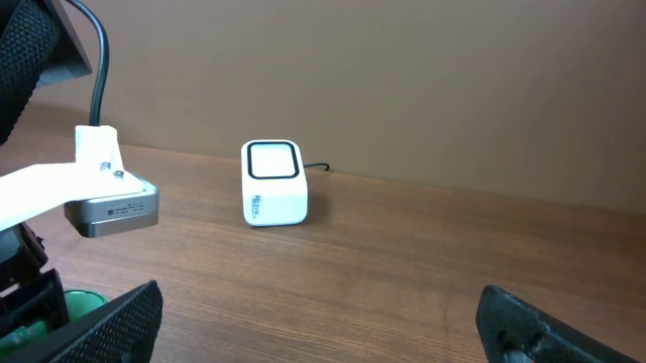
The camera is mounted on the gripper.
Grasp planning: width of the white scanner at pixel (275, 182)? About 8.7 centimeters.
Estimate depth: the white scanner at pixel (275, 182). About 44.9 centimeters from the camera.
